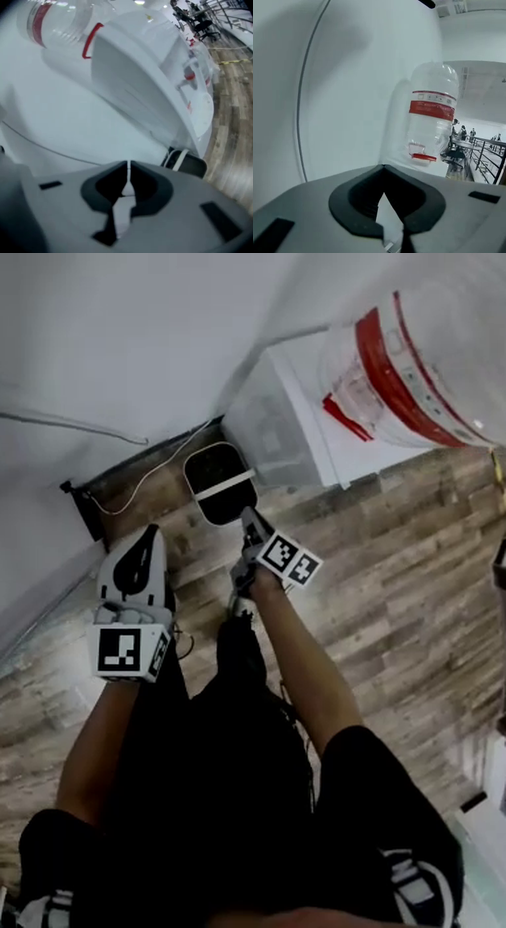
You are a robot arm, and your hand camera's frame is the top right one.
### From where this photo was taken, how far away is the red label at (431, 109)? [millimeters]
About 331 millimeters

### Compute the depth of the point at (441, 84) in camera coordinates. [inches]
About 12.4 inches

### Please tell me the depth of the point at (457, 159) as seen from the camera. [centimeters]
About 225.4 centimeters

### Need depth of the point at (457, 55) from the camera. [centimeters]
About 104.3 centimeters

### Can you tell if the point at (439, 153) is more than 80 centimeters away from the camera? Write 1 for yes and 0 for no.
0

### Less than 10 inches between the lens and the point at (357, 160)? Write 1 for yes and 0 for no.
0

